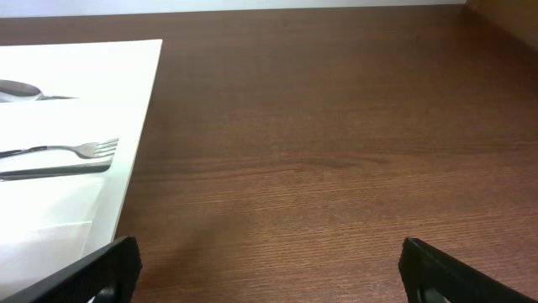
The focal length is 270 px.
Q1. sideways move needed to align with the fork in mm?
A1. left by 186 mm

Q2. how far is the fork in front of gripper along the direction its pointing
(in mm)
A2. about 194 mm

